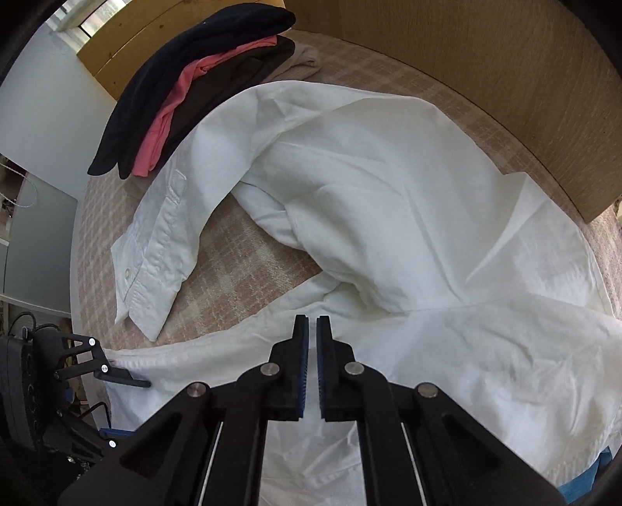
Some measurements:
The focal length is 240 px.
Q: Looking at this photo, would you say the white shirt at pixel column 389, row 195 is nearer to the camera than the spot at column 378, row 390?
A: No.
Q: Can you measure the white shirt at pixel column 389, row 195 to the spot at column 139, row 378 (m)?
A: 0.282 m.
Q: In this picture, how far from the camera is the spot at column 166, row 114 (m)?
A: 0.179 m.
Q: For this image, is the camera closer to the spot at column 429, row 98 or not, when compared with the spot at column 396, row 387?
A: No.
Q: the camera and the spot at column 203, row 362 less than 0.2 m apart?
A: Yes.
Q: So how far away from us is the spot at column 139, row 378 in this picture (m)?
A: 0.177 m.
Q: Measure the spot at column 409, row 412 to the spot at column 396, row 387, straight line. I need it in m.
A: 0.011 m.
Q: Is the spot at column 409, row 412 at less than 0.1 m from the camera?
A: Yes.
